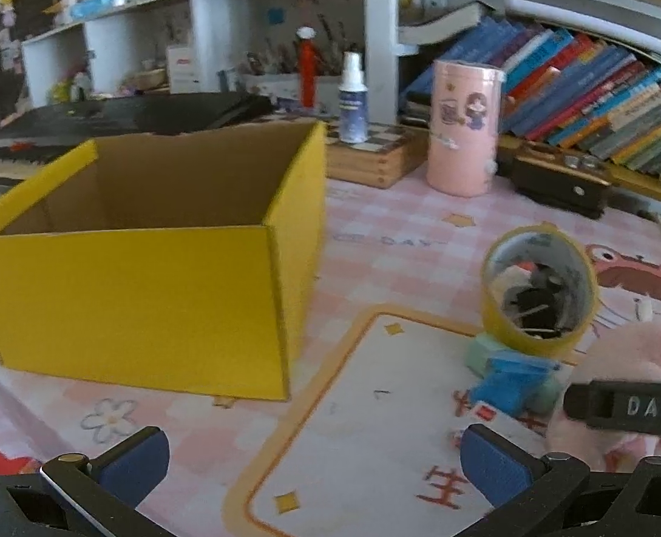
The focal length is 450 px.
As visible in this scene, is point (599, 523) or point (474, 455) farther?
point (474, 455)

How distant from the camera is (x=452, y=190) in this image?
0.538 m

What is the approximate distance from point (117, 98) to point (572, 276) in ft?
3.394

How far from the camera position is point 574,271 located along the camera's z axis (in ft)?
0.936

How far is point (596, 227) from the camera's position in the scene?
483 millimetres

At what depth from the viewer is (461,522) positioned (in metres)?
0.195

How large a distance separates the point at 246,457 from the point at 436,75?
1.521 ft

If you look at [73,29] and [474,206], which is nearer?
[474,206]

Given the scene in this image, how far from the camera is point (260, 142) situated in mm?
391

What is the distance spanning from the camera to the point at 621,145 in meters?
0.574

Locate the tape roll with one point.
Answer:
[538, 290]

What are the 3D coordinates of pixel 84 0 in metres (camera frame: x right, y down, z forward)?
(-0.634, -0.734, 0.921)

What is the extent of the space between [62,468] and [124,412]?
0.646 feet

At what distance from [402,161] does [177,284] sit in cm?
41.9

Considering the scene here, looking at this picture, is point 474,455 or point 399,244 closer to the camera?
point 474,455

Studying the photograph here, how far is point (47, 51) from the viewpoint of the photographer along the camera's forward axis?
3.734 feet

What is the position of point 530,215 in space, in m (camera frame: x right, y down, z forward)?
(0.236, -0.067, 0.499)

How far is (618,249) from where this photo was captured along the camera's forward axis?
1.446ft
